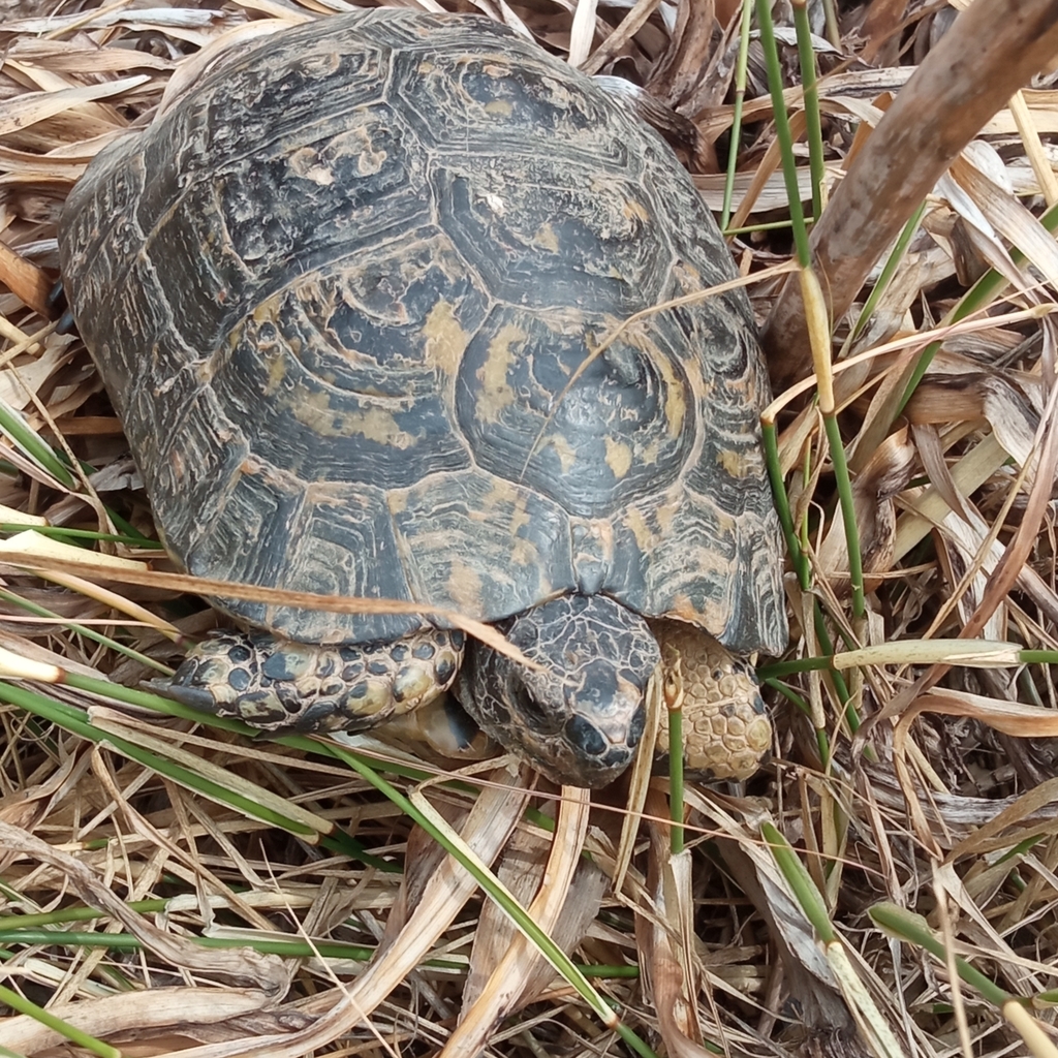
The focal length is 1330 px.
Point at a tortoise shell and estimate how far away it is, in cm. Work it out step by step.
Position in the image: (430, 337)
Edges: (101, 151), (779, 537)
Apparent size = √((779 - 101)² + (537 - 151)²) = 780 px
Real size ≈ 15.5 cm
Depth = focal length × real size / apparent size = 1330 × 15.5 / 780 = 26.4 cm
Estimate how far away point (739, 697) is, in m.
0.275
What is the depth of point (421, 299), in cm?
25.7
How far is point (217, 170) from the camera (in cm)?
27.4
